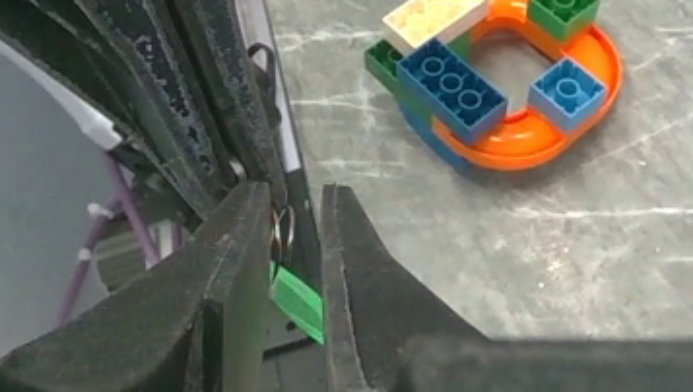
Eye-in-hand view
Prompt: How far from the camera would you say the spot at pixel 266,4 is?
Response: 644 mm

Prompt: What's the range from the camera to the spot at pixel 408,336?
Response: 83 mm

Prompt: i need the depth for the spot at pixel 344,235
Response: 114 mm

